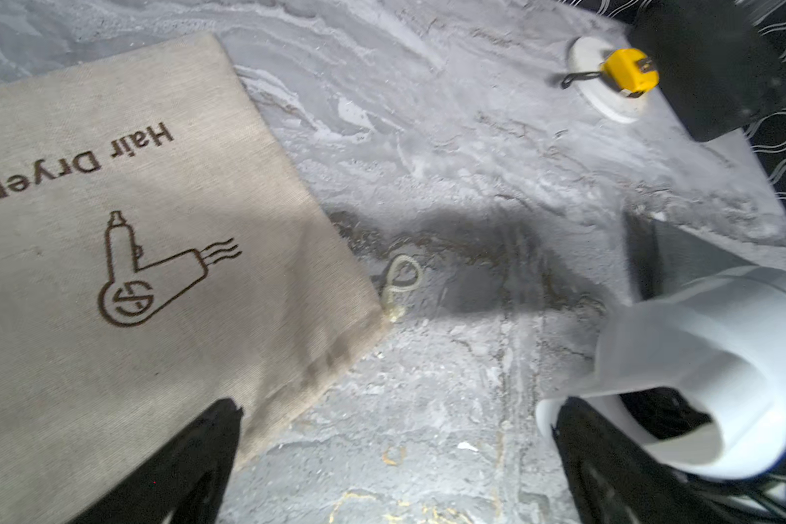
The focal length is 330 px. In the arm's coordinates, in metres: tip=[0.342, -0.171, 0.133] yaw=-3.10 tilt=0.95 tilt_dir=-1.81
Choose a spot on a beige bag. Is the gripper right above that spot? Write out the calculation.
Beige bag: at (87, 261)
Where the gripper would land: (330, 406)
Error right in the image ≈ -0.138 m
Error up in the image ≈ 0.069 m
Image right, in the arm's axes = (cos(yaw), sin(yaw)) = (cos(-3.10), sin(-3.10)) = (-0.999, -0.042)
Image up, in the arm's axes = (-sin(yaw), cos(yaw)) = (0.042, -0.999)
Move = error right × image right + error up × image up = -0.138 × (-0.999, -0.042) + 0.069 × (0.042, -0.999) = (0.141, -0.063) m
Goal = tip + move = (0.342, -0.171) + (0.141, -0.063) = (0.483, -0.234) m
Distance to move = √(0.141² + (-0.063)²) = 0.154 m
Lined up (within 0.02 m)? 0.154 ≥ 0.02, so no
